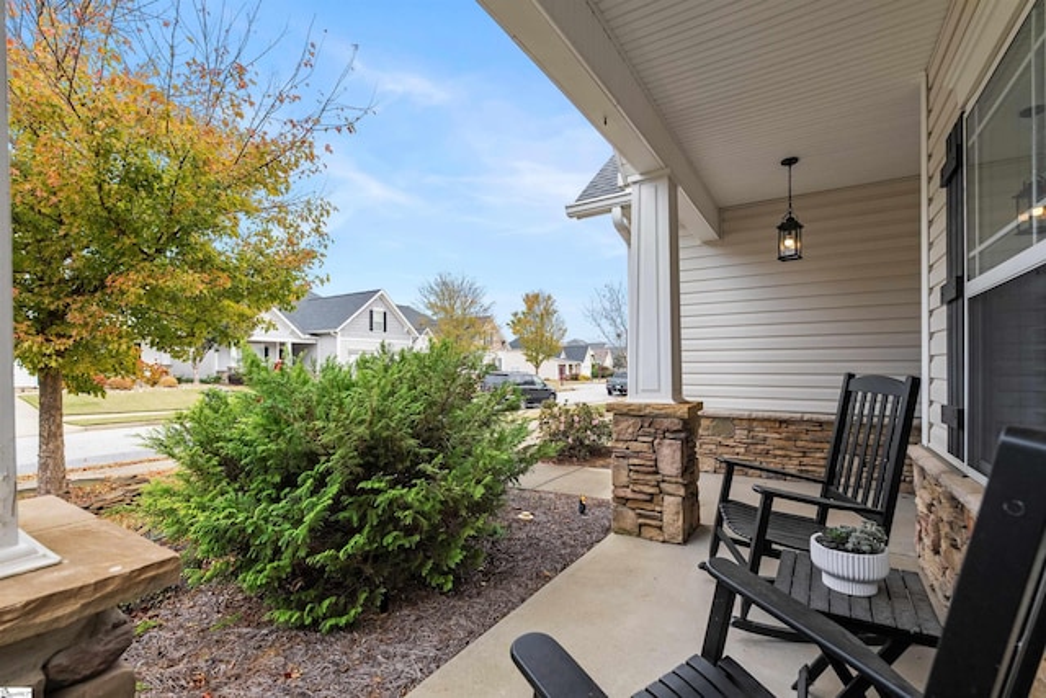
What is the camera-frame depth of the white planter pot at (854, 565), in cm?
156.6
